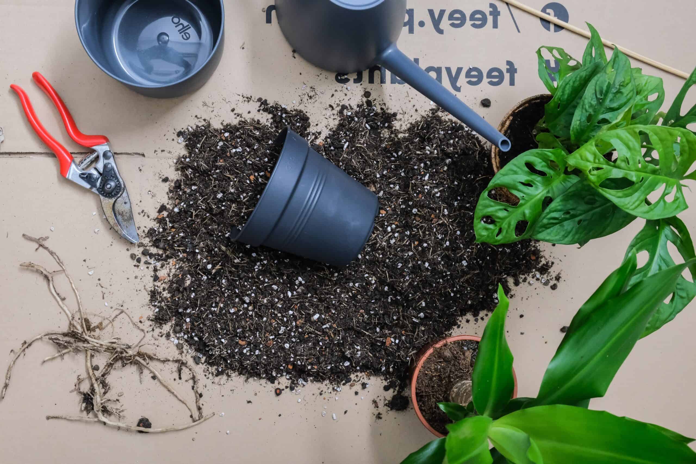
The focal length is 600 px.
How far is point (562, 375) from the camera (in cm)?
48.4
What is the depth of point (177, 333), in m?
0.658
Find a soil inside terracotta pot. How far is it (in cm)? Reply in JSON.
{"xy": [443, 379], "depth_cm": 64.1}
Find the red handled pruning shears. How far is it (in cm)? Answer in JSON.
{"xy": [82, 168], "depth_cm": 65.0}
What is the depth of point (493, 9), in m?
0.687
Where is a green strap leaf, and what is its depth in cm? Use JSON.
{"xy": [603, 336], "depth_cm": 48.0}
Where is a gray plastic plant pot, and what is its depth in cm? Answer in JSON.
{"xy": [310, 207], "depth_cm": 58.7}
